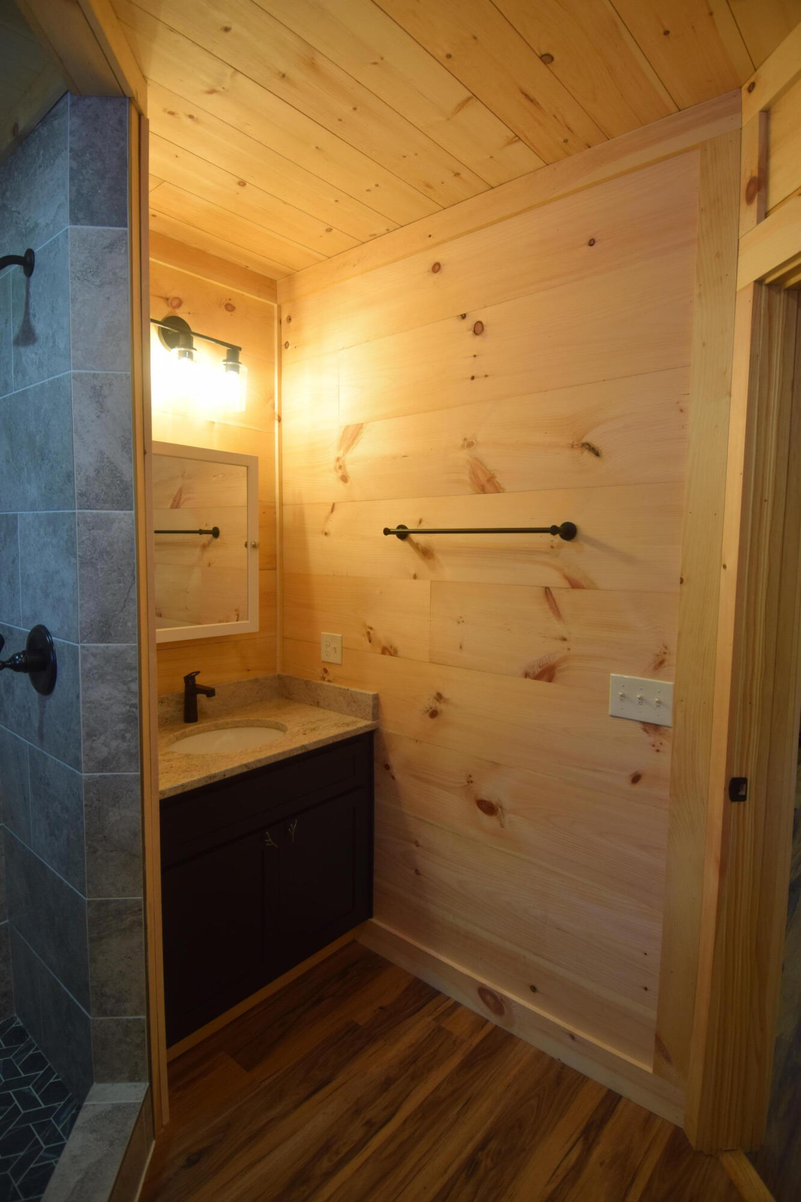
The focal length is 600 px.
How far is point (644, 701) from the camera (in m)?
1.555
